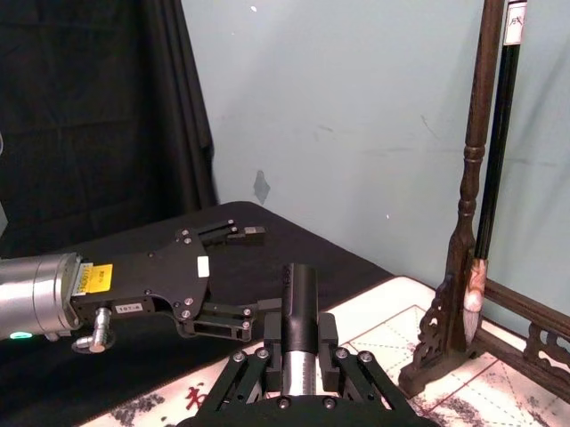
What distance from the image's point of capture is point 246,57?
63.4 cm

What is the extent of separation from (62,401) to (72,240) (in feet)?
1.78

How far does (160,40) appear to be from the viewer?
75.6cm

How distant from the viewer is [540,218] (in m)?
0.32

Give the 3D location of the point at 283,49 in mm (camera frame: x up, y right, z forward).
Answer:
(257, 1, 545)

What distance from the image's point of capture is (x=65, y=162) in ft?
2.41

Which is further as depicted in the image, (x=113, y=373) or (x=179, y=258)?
(x=113, y=373)

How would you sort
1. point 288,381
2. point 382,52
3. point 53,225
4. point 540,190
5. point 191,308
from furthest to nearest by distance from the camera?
point 53,225
point 382,52
point 540,190
point 191,308
point 288,381

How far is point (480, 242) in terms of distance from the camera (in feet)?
0.78

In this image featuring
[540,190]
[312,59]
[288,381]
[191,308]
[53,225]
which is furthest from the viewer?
[53,225]

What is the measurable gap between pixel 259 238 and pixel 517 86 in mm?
262

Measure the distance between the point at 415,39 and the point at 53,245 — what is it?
0.79m

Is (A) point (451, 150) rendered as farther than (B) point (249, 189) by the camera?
No

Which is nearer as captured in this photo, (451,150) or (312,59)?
(451,150)

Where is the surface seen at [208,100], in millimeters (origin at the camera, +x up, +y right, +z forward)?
(262, -170, 805)

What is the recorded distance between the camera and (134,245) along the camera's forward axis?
2.021ft

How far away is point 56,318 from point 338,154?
0.39 meters

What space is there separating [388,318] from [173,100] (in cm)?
66.0

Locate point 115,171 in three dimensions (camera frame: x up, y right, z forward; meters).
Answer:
(0.098, -0.385, 0.803)

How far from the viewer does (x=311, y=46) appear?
495mm

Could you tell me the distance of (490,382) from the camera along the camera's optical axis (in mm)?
302

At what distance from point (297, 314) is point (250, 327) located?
9.5cm

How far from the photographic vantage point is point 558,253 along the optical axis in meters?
0.31
